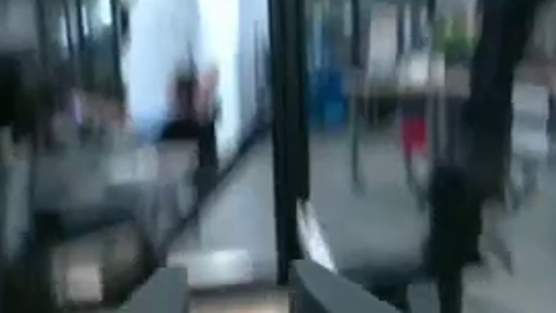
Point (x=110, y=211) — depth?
11 in
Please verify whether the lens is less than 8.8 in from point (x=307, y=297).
yes
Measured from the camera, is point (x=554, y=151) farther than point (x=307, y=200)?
yes
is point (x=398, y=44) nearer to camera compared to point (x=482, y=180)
no
